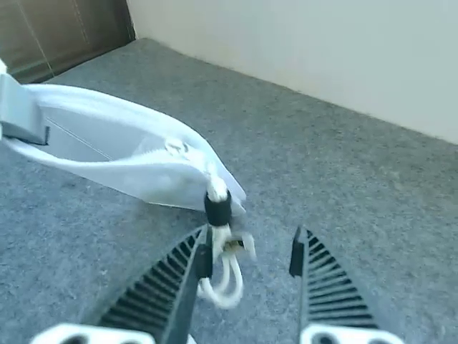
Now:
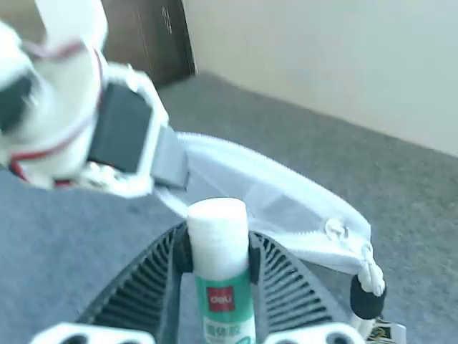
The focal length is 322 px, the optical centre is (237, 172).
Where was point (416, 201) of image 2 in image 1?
[349, 165]
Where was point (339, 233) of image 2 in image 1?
moved
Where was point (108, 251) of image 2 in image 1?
[42, 229]
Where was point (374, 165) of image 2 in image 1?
[313, 132]
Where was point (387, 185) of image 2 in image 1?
[324, 150]
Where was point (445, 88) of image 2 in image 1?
[378, 55]
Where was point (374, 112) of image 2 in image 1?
[315, 80]
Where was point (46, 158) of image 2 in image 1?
out of view
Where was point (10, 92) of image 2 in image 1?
out of view
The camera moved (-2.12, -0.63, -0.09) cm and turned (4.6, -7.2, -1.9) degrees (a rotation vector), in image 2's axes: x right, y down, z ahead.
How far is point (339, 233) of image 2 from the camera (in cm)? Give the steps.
In image 1: it moved, so can't triangulate
Depth by eye ≈ 16.2 cm
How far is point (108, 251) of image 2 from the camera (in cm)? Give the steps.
In image 1: (42, 229)
Lens distortion: small
With the camera's turn undone = (42, 229) rotated by (-4.6, 7.2, 1.9) degrees = (89, 246)
Parallax in x = 89 - 108 = -19 px
Pixels from centre = 89 - 237 = -148 px
Depth = (focal length × move right - pixels from centre × move ahead) / parallax = (322 × (-2.12) - (-148) × (-0.09)) / (-19) = (-682.64 - 13.32) / (-19) = -695.96 / (-19) = 36.6 cm
